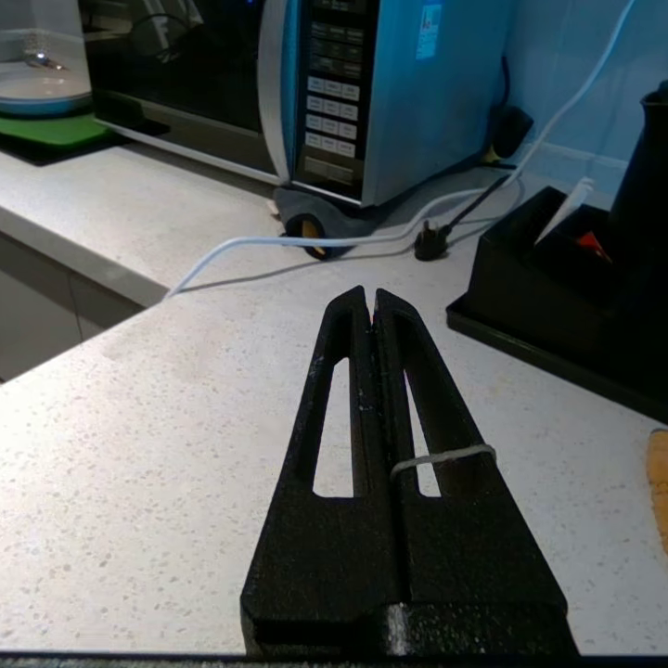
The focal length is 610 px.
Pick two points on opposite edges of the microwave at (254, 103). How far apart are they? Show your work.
Physical size ≈ 57.2 cm
Opposite edges: (95, 103), (494, 103)
Size in pixels = 494 - 95 = 399 px
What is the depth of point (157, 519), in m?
0.366
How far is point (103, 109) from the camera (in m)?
0.883
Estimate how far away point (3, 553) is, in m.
0.340
